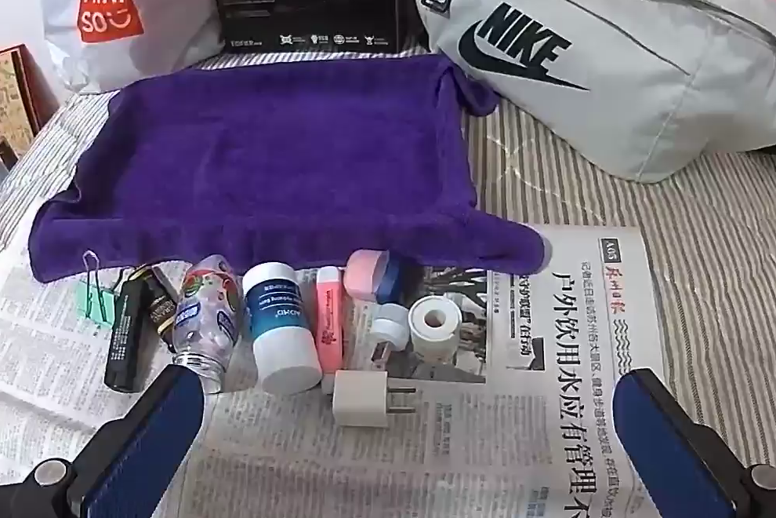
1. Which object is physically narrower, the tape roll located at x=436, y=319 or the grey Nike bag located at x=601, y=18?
the tape roll
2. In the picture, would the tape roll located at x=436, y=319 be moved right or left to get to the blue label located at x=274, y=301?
left
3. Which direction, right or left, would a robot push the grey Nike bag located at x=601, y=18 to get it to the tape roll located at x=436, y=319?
left
